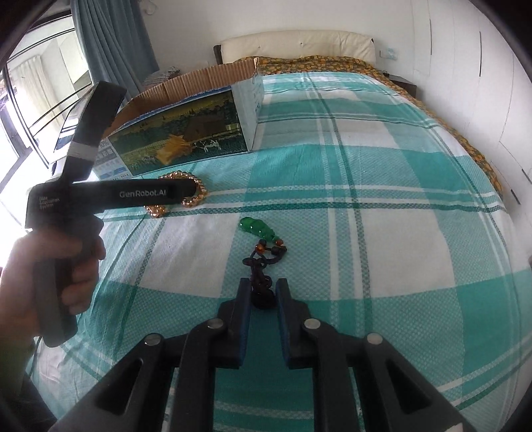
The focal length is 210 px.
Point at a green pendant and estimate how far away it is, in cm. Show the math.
Location: (252, 225)
Edges: (240, 220), (279, 237)
Span in pixels = sqrt((279 - 240)**2 + (237 - 220)**2) = 43 px
True span ~ 3.5 cm
Distance = focal length * true span / span in pixels = 210 * 3.5 / 43 = 17.1 cm
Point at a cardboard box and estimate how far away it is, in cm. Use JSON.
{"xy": [200, 114], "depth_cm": 18.8}
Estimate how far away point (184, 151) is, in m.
0.229
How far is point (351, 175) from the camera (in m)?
0.179
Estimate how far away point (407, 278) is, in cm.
11.1
